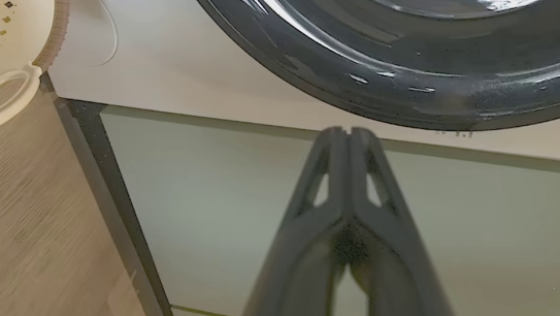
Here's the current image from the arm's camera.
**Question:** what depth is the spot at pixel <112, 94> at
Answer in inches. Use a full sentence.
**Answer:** The spot at pixel <112, 94> lies at roughly 23.5 in from the camera.

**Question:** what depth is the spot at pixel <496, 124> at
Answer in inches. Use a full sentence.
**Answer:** The spot at pixel <496, 124> lies at roughly 16.4 in from the camera.

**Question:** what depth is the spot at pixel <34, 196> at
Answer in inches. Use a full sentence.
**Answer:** The spot at pixel <34, 196> lies at roughly 26.5 in from the camera.

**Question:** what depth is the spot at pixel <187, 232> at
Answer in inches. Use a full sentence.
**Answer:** The spot at pixel <187, 232> lies at roughly 29.3 in from the camera.

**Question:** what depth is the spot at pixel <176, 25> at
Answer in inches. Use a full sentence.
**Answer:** The spot at pixel <176, 25> lies at roughly 19.8 in from the camera.

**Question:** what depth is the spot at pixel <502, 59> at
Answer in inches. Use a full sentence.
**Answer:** The spot at pixel <502, 59> lies at roughly 15.4 in from the camera.

